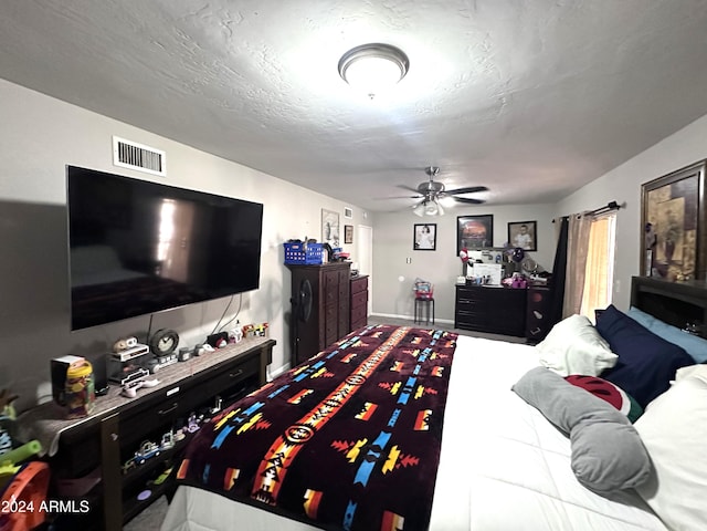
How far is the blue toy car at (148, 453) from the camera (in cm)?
182.6
